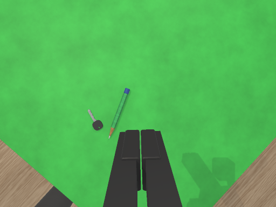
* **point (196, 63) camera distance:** 34.0 cm
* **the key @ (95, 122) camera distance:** 33.1 cm
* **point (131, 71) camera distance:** 33.5 cm
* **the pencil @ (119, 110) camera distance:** 32.5 cm
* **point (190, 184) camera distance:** 34.5 cm
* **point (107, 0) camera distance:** 33.0 cm
